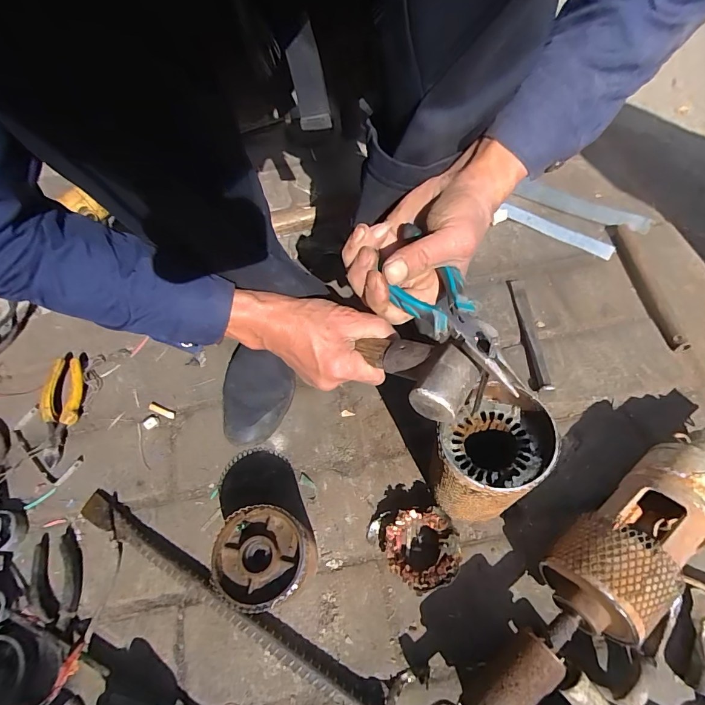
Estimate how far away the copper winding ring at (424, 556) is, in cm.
45.9
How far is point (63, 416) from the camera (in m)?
0.569
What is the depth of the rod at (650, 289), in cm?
62.3
